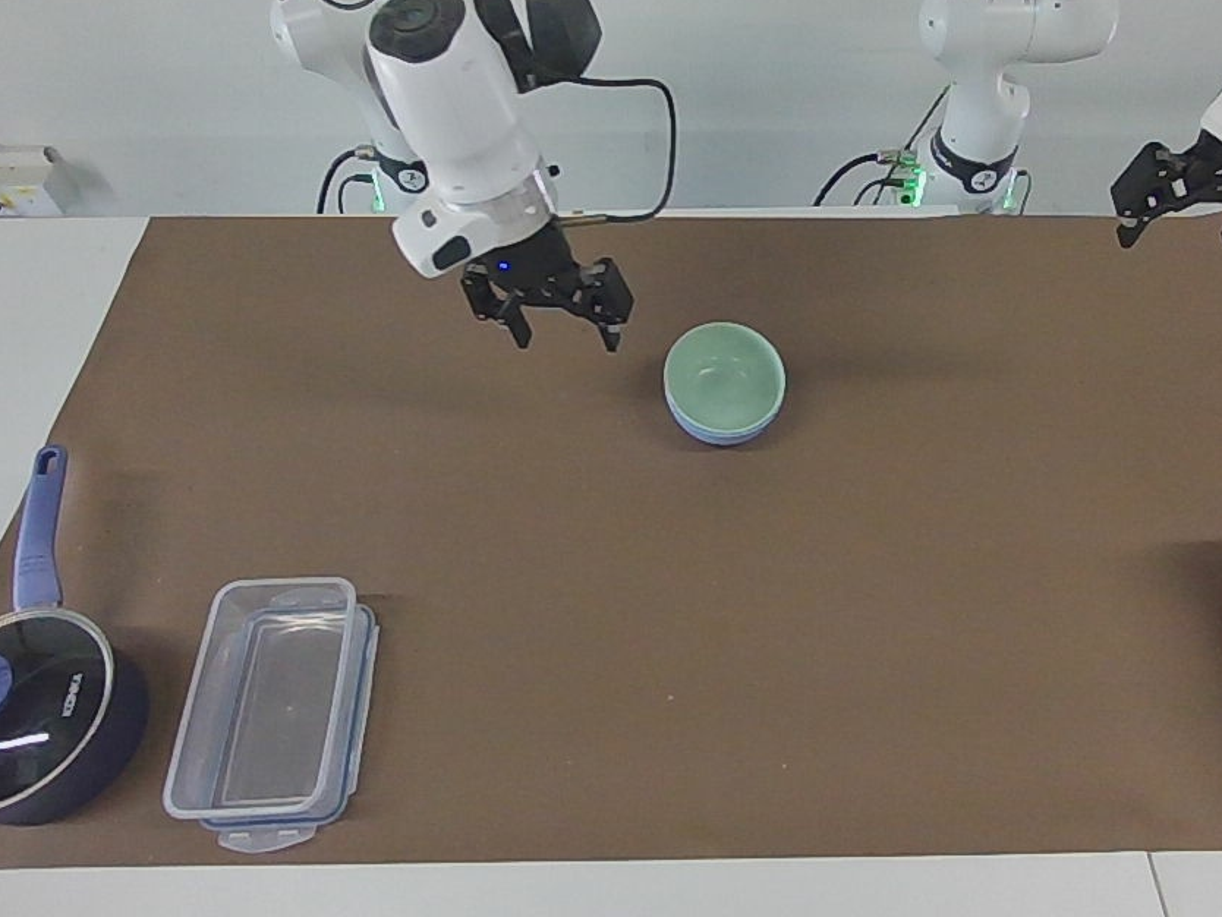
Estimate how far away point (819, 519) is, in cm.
98.1
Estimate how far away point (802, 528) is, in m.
0.97
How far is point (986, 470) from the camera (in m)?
1.02
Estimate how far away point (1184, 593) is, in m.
0.94
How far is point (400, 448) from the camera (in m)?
1.02
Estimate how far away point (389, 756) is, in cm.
82.9
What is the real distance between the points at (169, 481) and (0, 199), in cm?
130.8
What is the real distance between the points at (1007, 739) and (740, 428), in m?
0.41
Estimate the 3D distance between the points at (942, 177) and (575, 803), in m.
0.99
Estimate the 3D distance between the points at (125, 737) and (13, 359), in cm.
54.0
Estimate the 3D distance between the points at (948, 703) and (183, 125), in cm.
180.9
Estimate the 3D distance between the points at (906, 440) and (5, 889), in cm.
94.6
